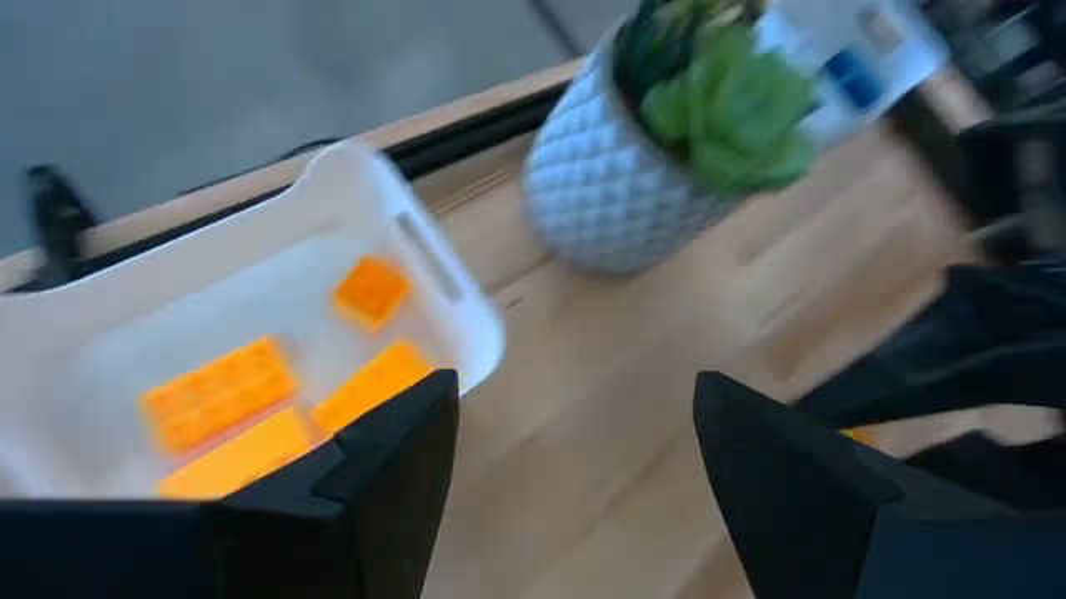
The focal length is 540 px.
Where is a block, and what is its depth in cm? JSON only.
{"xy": [397, 366], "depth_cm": 29.8}
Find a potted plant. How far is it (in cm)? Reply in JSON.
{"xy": [668, 138], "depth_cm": 27.6}
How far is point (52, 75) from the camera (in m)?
1.144
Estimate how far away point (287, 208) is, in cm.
28.4
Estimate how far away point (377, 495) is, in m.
0.065
